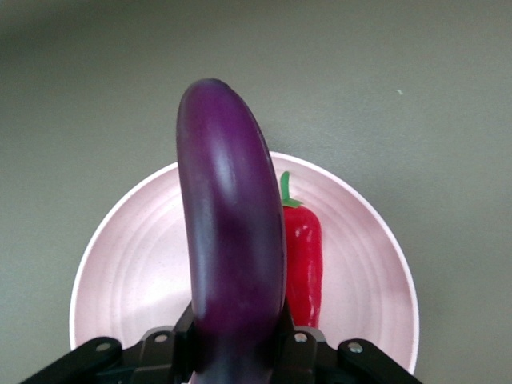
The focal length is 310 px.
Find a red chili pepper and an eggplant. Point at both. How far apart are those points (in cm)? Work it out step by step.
Red chili pepper: pixel (301, 222), depth ≈ 17.1 cm
Eggplant: pixel (228, 180), depth ≈ 10.1 cm
Offset across the image ≈ 3.9 cm
Depth offset = 17.1 - 10.1 = 7.0 cm
Distance = √(offset across the image² + depth offset²) = √(3.9² + 7.0²) = 8.0 cm
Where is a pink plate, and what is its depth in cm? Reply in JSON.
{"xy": [132, 282], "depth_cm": 19.1}
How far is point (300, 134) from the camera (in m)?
0.202
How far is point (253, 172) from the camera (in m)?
0.104
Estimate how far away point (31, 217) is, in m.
0.207
